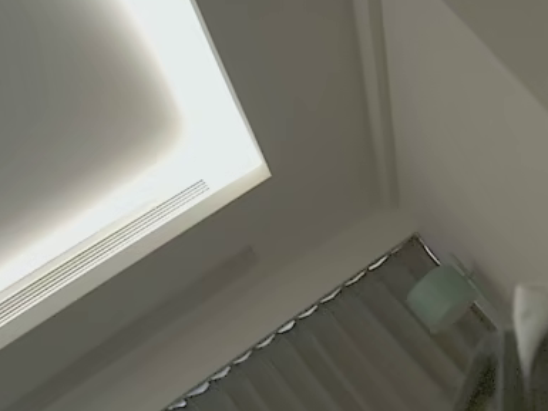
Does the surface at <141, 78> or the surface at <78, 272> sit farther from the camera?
The surface at <78, 272>
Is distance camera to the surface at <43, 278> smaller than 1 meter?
No
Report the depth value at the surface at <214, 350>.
3.59 meters
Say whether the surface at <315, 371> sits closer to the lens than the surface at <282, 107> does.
No
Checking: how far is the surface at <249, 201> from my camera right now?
3.18 meters
